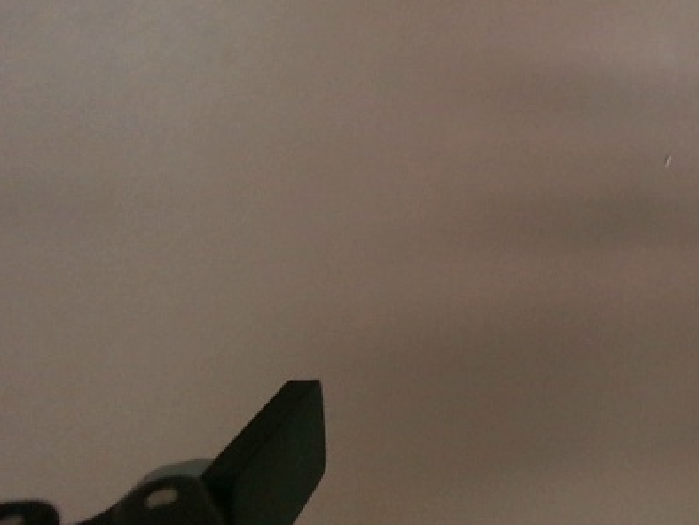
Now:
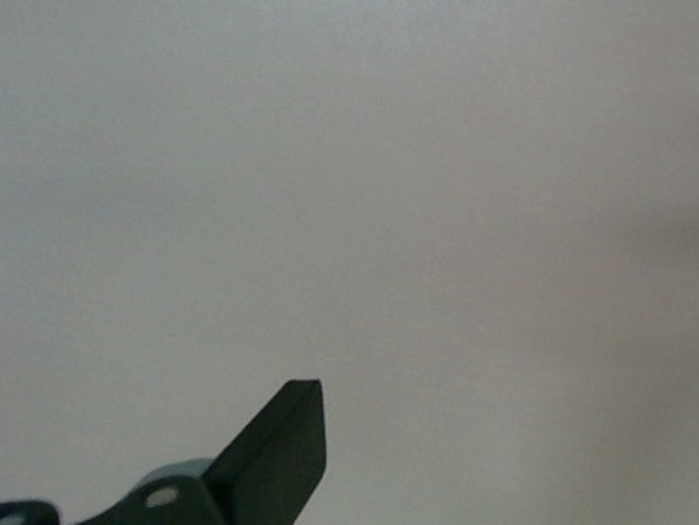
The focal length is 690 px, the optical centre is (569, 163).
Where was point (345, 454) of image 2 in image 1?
out of view
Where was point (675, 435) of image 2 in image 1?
out of view
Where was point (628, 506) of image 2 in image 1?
out of view
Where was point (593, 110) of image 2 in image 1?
[248, 295]
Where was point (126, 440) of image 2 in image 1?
out of view
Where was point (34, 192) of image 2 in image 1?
out of view
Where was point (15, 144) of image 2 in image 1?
out of view
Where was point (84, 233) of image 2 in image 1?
out of view
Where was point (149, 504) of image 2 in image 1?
on the gripper
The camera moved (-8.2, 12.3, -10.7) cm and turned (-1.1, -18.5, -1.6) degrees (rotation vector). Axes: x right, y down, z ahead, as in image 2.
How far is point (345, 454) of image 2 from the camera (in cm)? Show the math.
Same point in image 1: out of view, so can't triangulate
Depth by eye ≈ 69.0 cm
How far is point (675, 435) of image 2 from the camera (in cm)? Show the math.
Same point in image 1: out of view, so can't triangulate
Depth by eye ≈ 67.1 cm
